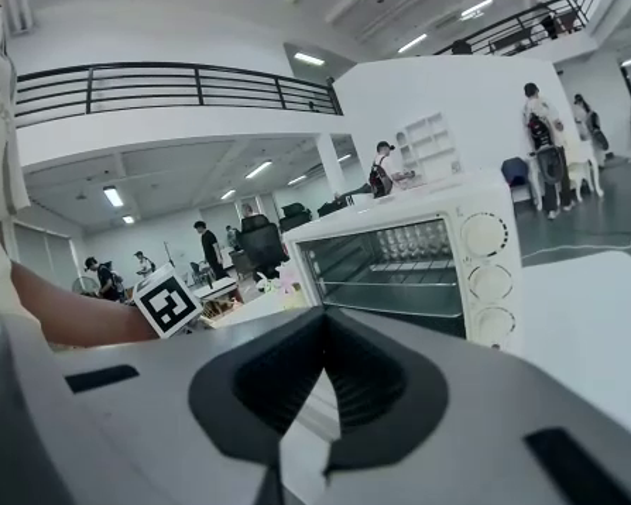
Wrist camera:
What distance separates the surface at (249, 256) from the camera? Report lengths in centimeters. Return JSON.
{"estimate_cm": 243}
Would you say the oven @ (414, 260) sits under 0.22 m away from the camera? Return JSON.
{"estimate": false}
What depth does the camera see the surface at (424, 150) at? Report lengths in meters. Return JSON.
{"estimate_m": 3.11}
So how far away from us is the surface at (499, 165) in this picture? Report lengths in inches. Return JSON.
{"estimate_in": 97}
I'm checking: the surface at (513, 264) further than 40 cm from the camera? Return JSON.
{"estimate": false}
